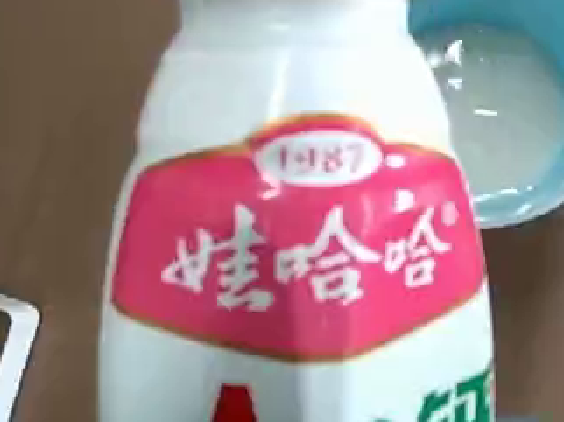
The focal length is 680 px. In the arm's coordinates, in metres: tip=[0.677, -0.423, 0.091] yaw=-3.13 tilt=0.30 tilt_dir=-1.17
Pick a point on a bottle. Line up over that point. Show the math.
Bottle: at (300, 303)
Going straight down, the gripper lands at: (385, 333)
Error right in the image ≈ 0.010 m (as if seen from straight overhead; perspective puts the point's pixel left of the landing spot)
Error up in the image ≈ 0.021 m
Image right, in the arm's axes = (cos(yaw), sin(yaw)) = (cos(-3.13), sin(-3.13)) = (-1.000, -0.012)
Image up, in the arm's axes = (-sin(yaw), cos(yaw)) = (0.012, -1.000)
Move = error right × image right + error up × image up = 0.010 × (-1.000, -0.012) + 0.021 × (0.012, -1.000) = (-0.010, -0.021) m
Target = tip + move = (0.677, -0.423) + (-0.010, -0.021) = (0.667, -0.444) m
Length of the move = √((-0.010)² + (-0.021)²) = 0.023 m
Lined up already (within 0.02 m)? 0.023 ≥ 0.02, so no
